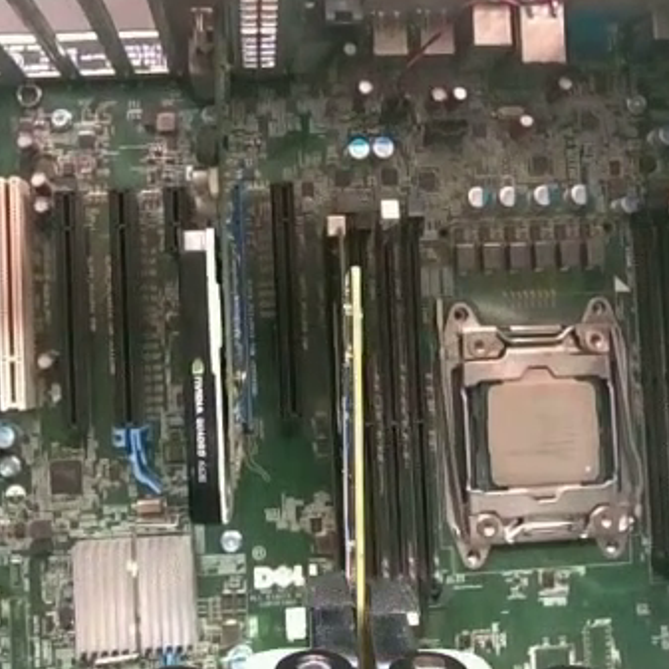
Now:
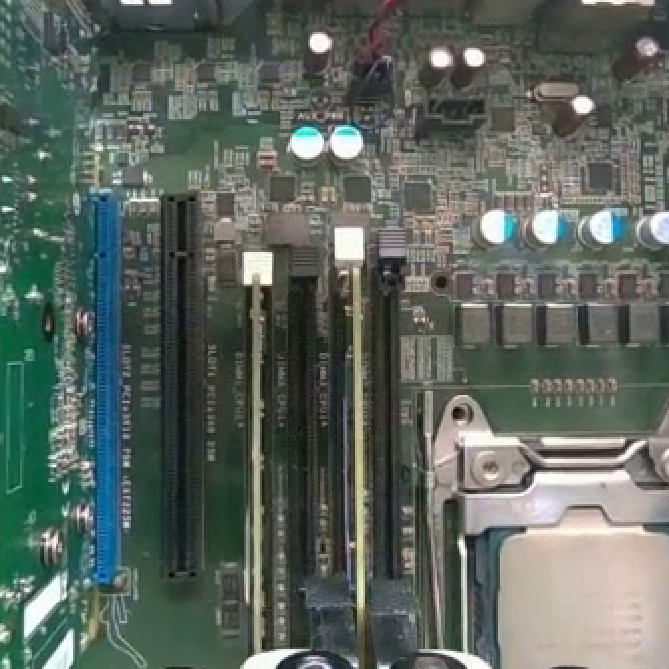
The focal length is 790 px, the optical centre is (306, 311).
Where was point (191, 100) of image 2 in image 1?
[283, 123]
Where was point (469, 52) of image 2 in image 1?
[456, 90]
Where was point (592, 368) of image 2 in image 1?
[539, 283]
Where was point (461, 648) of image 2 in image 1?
[466, 457]
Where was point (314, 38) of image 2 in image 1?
[362, 84]
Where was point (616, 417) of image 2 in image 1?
[555, 313]
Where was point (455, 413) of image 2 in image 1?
[456, 314]
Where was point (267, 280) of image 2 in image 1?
[344, 233]
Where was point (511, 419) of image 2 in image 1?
[490, 316]
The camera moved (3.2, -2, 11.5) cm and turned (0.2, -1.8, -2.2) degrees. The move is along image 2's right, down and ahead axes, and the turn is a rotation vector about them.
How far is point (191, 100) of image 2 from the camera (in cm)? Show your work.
Same point in image 1: (283, 123)
Lens distortion: small
With the camera's turn undone = (283, 123) rotated by (-0.2, 1.8, 2.2) degrees = (315, 126)
Disparity in x = 315 - 191 = 124 px
Pixels from centre = 315 - 306 = 9 px
Depth = (focal length · move right - pixels from centre · move ahead) / disparity = (790 · 3.2 - 9 · 11.5) / 124 = (2528 - 103.5) / 124 = 2424.5 / 124 = 19.6 cm
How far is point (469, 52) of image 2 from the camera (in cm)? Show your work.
Same point in image 1: (456, 90)
Lens distortion: small
With the camera's turn undone = (456, 90) rotated by (-0.2, 1.8, 2.2) degrees = (490, 98)
Disparity in y = 98 - 52 = 46 px
Pixels from centre = 98 - 311 = -213 px
Depth = (focal length · move down - pixels from centre · move ahead) / disparity = (790 · (-2) - (-213) · 11.5) / 46 = (-1580 - (-2449.5)) / 46 = 869.5 / 46 = 18.9 cm
